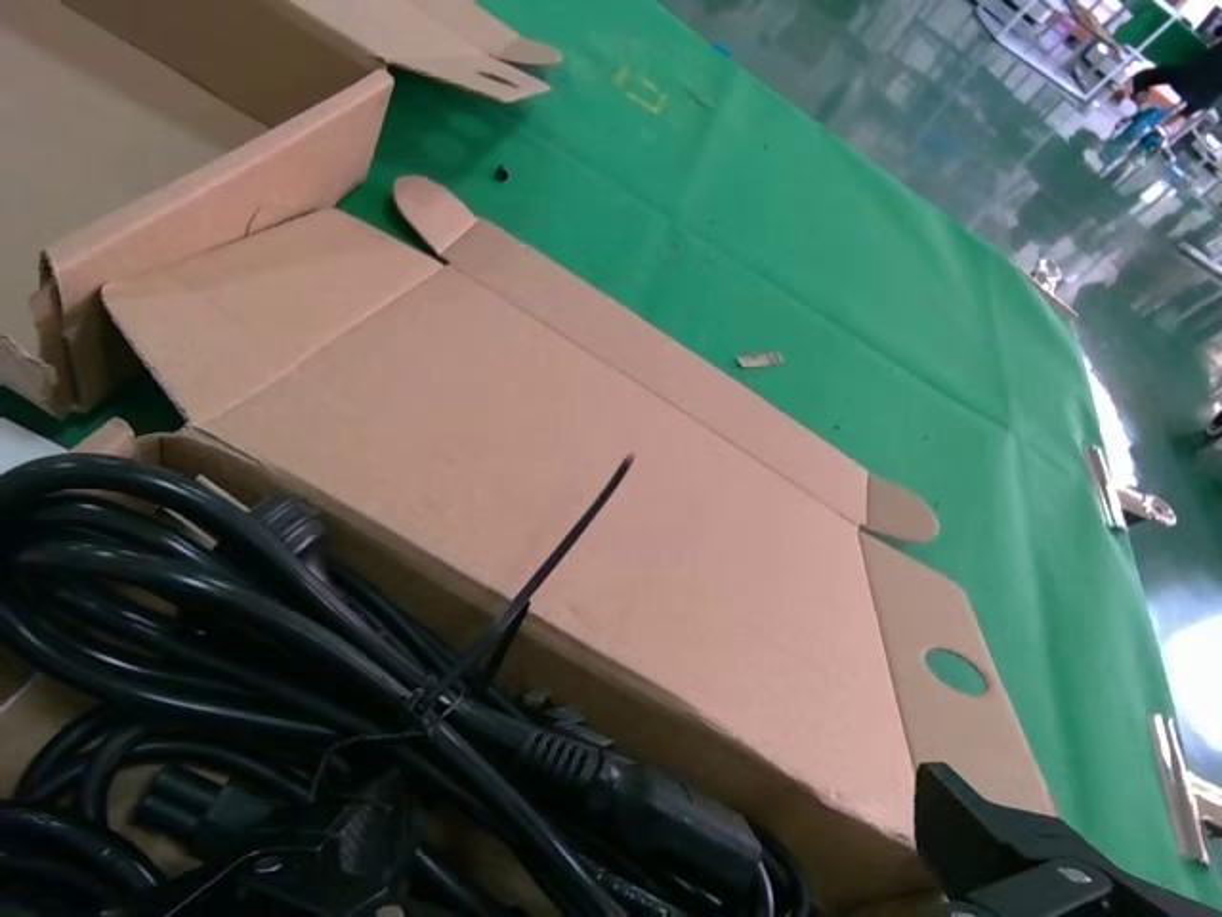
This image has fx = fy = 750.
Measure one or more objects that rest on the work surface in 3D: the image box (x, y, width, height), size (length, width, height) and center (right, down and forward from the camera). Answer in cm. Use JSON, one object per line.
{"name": "open brown cardboard box", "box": [101, 180, 949, 727], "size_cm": [32.6, 21.3, 5.3], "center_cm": [1.7, 0.7, 28.4]}

